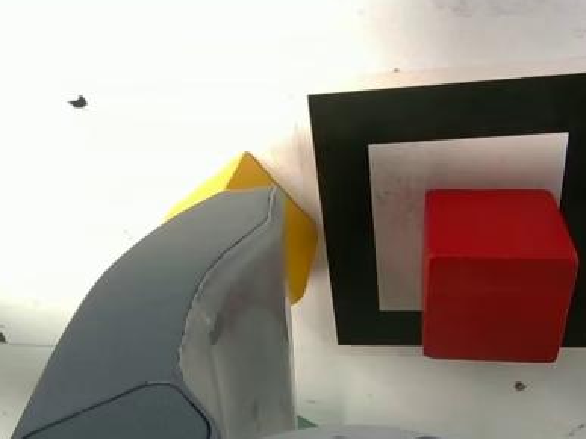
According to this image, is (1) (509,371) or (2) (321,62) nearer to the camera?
(2) (321,62)

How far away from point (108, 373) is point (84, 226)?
16.9 centimetres

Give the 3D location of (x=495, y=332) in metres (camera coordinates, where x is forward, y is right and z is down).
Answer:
(0.179, 0.061, 0.034)

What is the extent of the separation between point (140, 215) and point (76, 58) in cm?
6.1

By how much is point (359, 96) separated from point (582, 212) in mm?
84

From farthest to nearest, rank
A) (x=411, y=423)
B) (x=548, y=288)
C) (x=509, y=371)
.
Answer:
(x=411, y=423)
(x=509, y=371)
(x=548, y=288)

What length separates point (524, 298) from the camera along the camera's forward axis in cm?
17.2

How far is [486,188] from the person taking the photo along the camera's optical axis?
0.199 m

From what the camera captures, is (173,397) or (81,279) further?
(81,279)

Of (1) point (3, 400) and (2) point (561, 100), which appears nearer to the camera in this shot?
(2) point (561, 100)

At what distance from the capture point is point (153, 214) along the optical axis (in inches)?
8.89

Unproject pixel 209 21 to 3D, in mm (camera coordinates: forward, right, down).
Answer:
(185, -26, -61)

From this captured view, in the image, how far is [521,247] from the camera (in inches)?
6.70

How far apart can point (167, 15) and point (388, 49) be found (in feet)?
0.227

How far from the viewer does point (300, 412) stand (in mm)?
267

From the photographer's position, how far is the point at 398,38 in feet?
0.589

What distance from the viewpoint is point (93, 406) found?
7.2 centimetres

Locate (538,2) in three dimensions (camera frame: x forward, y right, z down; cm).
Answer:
(16.9, 6.8, -6.0)

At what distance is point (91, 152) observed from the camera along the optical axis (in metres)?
0.216

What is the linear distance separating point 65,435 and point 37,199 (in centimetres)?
18.1

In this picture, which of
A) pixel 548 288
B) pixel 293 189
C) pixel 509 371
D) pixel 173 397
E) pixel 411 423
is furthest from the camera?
pixel 411 423

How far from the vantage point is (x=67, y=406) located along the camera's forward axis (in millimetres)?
72

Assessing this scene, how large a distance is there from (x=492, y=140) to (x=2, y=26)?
165 millimetres
